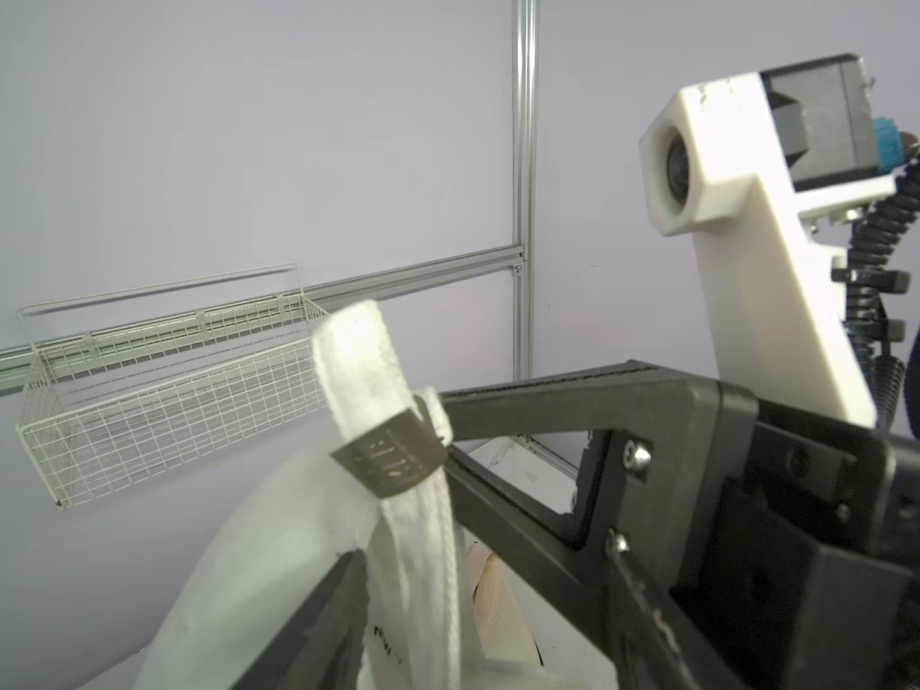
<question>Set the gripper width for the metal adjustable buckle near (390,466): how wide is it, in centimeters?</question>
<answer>1.9</answer>
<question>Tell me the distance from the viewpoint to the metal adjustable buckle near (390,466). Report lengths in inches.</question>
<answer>3.6</answer>
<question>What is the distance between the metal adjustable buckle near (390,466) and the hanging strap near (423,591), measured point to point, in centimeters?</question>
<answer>2.7</answer>
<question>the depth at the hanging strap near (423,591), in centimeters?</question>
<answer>9.2</answer>
